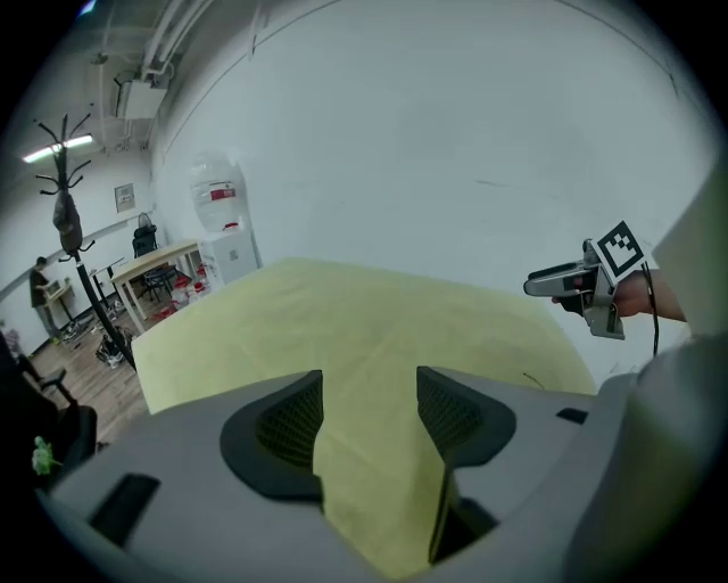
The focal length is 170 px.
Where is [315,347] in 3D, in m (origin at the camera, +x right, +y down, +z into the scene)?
(-0.080, 0.095, 0.262)

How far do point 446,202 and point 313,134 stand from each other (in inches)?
25.31

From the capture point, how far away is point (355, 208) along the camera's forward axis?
0.686 m

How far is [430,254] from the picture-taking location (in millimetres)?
649

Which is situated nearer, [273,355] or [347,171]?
[273,355]

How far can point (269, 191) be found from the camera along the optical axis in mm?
811

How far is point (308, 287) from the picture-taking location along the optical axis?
1.445 ft

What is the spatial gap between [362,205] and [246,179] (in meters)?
0.819

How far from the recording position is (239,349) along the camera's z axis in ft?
0.801

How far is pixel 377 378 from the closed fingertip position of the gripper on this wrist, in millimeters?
127

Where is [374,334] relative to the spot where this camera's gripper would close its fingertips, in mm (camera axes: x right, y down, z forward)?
(9, 26, 184)

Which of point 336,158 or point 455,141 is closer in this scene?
point 455,141

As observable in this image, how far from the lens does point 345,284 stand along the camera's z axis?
1.513 ft

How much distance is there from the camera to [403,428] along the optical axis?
6.17 inches

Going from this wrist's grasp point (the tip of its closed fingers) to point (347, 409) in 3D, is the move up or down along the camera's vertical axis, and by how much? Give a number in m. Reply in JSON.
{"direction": "down", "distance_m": 0.089}

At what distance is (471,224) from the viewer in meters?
0.540

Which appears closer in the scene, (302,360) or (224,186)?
(302,360)

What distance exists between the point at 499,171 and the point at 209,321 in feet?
3.040

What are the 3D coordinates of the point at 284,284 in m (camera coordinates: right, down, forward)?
(-0.226, -0.013, 0.457)

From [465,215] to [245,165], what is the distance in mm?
1233

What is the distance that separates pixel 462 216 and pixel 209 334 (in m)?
0.792

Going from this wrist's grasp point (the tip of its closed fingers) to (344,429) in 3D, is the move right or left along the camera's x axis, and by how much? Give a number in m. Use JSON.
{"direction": "left", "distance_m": 0.031}

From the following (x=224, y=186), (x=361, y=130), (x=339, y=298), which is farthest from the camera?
(x=224, y=186)

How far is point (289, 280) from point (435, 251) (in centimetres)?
53.4

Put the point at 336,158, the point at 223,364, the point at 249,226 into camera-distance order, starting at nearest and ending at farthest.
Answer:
the point at 223,364 < the point at 336,158 < the point at 249,226

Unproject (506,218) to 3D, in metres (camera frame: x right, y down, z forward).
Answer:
(0.494, -0.248, 0.475)

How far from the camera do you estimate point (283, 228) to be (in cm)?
88.1
